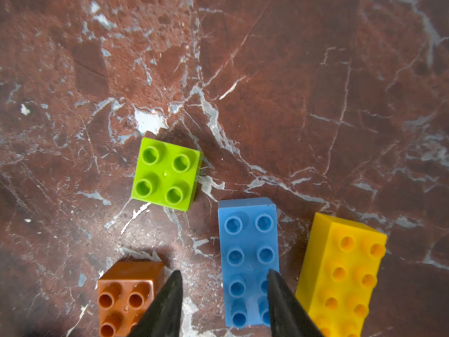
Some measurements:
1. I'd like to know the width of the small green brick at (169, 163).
33 mm or so.
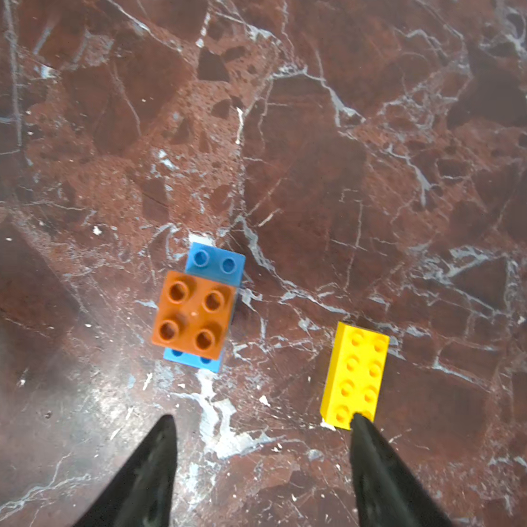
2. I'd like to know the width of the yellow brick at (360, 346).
36 mm or so.
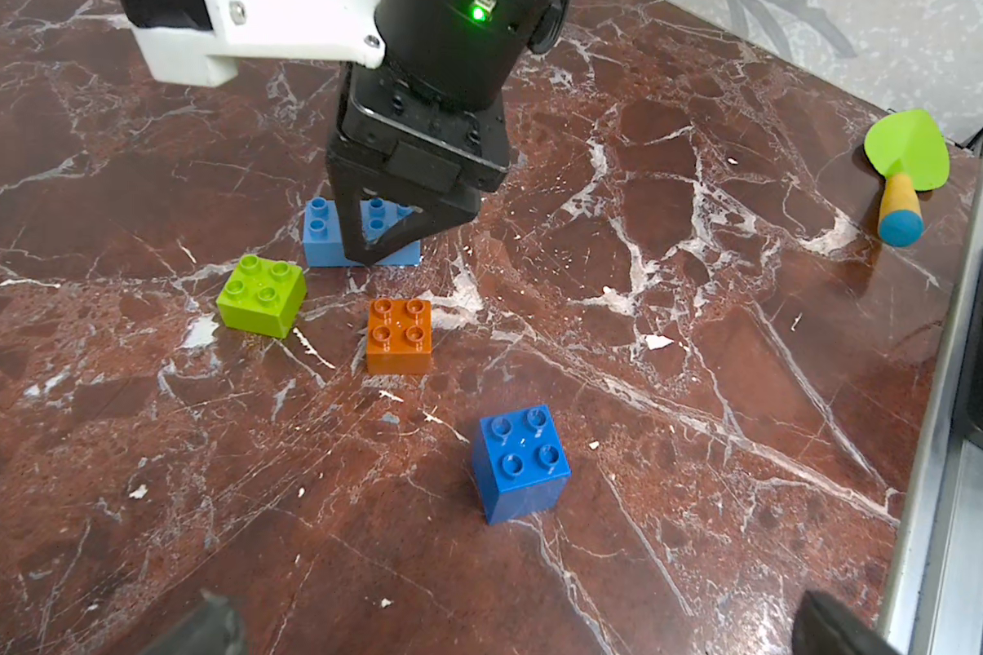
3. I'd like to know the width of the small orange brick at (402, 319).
31 mm or so.
